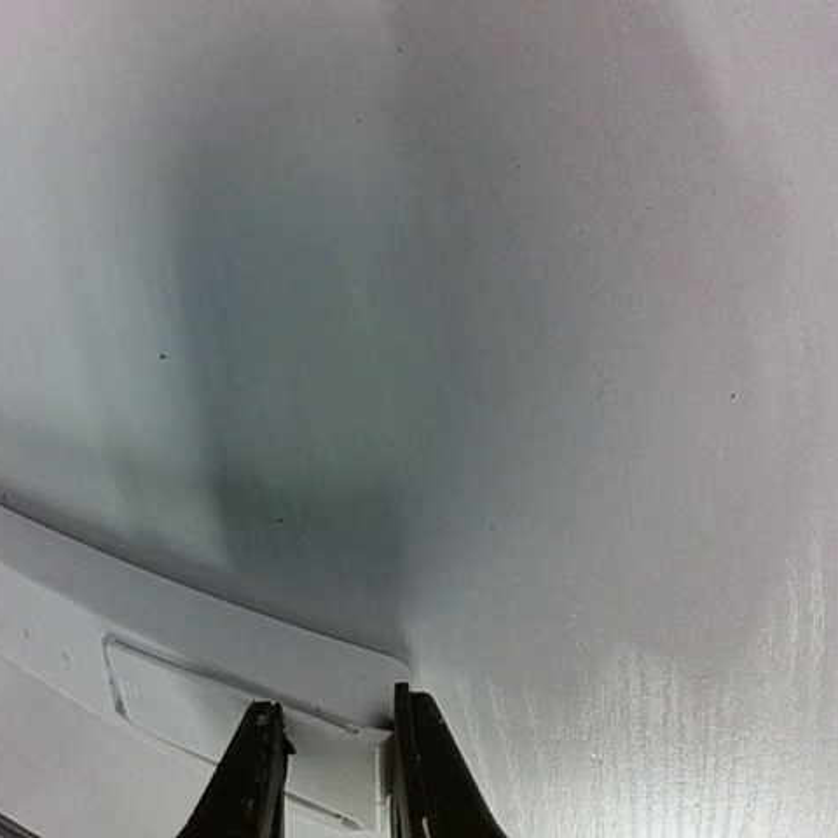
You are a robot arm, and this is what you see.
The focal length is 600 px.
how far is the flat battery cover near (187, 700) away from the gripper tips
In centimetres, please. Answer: Approx. 3 cm.
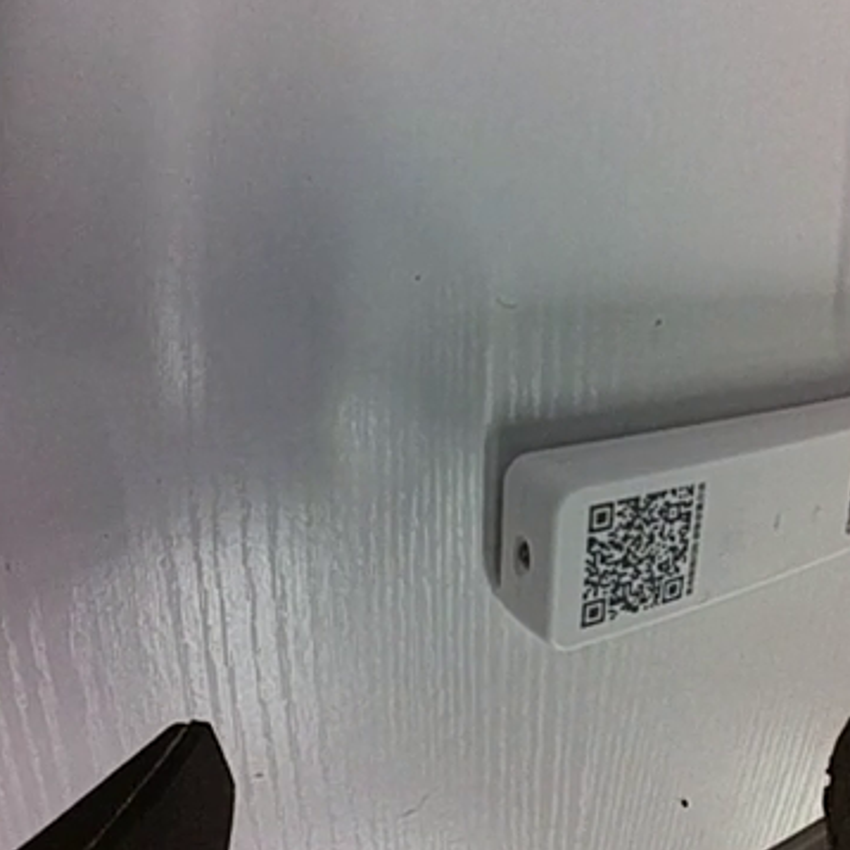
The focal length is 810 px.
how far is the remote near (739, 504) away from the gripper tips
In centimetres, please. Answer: Approx. 9 cm.
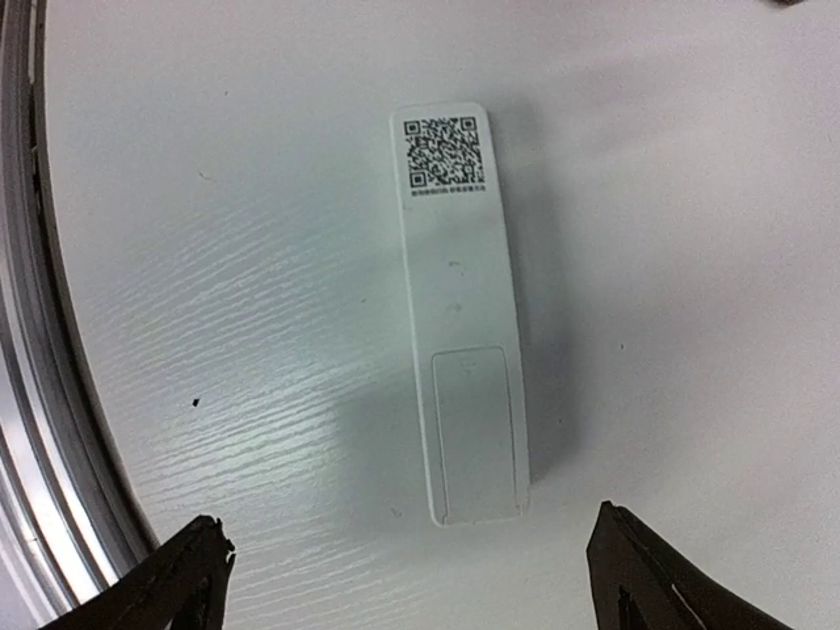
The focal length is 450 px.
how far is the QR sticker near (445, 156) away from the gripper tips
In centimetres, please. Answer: Approx. 12 cm.
